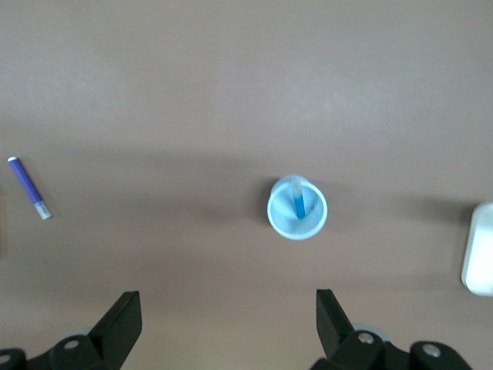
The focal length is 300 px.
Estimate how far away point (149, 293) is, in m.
0.610
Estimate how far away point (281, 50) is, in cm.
49.9
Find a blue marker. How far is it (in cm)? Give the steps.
Location: (14, 162)
Endpoints: (12, 157), (47, 217)
Apparent size = sqrt((47 - 12)**2 + (217 - 157)**2) = 69 px
True size ~ 13.0 cm
Depth = focal length * true size / apparent size = 300 * 13.0 / 69 = 56.5 cm
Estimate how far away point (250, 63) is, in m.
0.508
